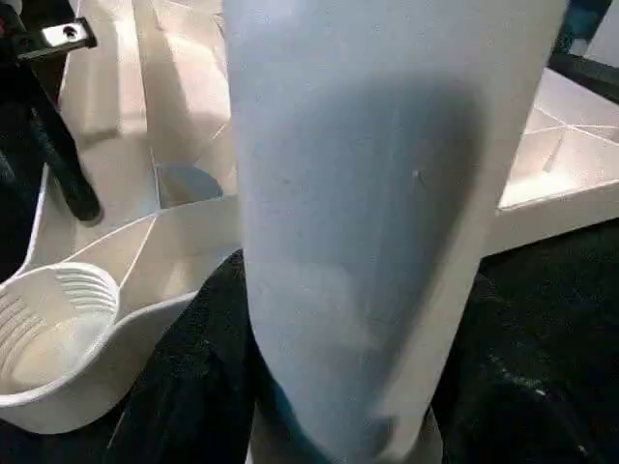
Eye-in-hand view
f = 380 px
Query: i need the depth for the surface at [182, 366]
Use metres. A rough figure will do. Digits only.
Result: 0.06
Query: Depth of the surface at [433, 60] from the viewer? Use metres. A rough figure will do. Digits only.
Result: 0.04
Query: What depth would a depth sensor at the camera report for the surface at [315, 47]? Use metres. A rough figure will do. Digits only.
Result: 0.04
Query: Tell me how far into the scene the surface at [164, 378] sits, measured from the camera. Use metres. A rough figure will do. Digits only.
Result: 0.06
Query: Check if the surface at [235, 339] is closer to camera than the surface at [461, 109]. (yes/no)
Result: no
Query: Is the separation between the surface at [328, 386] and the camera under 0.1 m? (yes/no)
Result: yes
